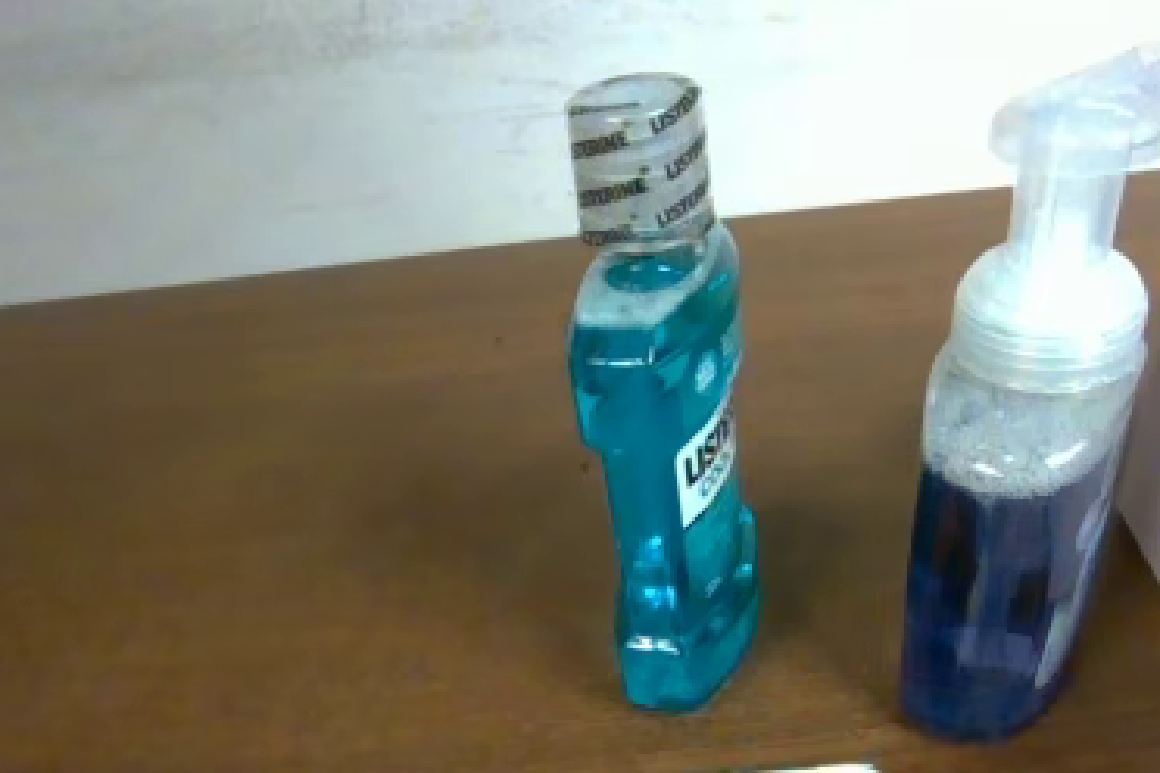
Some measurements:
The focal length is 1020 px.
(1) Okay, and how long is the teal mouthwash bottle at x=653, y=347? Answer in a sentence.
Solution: I'd guess 17.6 cm.
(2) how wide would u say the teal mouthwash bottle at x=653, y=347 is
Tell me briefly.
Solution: About 4.0 cm, judging by the image.
